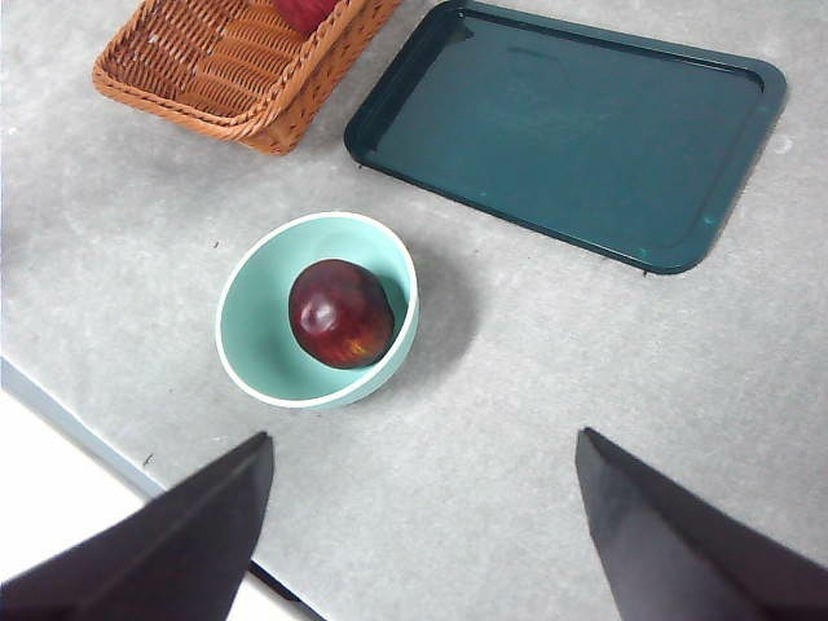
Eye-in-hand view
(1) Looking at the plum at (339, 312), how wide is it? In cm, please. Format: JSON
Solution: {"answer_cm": 5.6}
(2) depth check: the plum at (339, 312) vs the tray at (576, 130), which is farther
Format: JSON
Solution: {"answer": "tray"}
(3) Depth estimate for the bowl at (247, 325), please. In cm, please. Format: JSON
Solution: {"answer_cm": 35.2}
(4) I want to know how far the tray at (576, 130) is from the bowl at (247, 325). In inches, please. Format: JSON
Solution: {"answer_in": 9.8}
